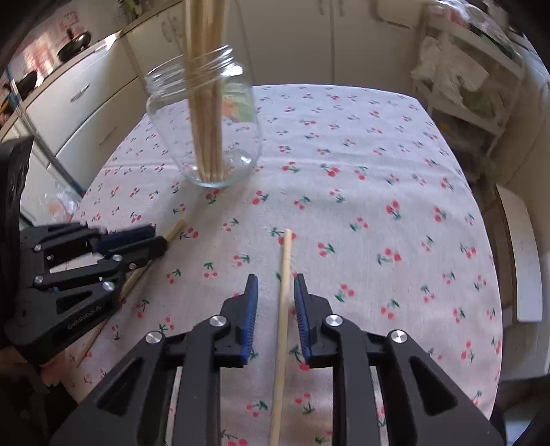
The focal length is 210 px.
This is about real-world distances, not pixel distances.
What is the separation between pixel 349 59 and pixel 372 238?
85.5cm

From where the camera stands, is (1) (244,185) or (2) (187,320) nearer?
(2) (187,320)

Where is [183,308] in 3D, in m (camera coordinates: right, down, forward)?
(-0.068, 0.057, 0.136)

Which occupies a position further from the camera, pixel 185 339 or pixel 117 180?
pixel 117 180

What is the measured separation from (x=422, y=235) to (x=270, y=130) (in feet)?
0.633

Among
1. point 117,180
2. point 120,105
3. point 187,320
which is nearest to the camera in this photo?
point 187,320

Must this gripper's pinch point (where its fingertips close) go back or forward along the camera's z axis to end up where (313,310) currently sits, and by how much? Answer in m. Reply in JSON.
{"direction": "back", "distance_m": 0.042}

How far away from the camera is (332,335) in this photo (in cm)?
7.1

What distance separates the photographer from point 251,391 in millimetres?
102

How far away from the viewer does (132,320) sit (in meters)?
0.133

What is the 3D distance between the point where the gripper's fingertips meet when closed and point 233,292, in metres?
0.033

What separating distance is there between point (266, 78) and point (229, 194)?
91.6cm

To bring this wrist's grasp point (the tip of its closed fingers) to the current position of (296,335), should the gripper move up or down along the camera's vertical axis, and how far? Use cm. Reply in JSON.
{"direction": "down", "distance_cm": 2.9}

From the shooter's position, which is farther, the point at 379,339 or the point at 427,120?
the point at 427,120

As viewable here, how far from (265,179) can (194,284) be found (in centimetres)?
10.8

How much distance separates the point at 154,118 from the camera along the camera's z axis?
0.399 ft

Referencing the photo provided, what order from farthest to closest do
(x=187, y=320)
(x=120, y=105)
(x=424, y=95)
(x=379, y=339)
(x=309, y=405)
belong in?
(x=120, y=105), (x=424, y=95), (x=187, y=320), (x=309, y=405), (x=379, y=339)

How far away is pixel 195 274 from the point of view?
14.9cm

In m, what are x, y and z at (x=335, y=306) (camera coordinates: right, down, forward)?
(0.037, 0.049, 0.125)

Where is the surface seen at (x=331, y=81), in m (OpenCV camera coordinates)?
(0.237, -0.642, 0.728)

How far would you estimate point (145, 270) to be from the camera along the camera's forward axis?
0.155 metres

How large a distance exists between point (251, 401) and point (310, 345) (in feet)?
0.249

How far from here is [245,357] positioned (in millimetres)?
66

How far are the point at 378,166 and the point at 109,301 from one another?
232 mm

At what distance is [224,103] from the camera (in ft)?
0.433

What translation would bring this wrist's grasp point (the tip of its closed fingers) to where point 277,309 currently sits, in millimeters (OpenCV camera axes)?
(-1, 15, 1)

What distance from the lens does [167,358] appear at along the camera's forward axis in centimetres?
6.1
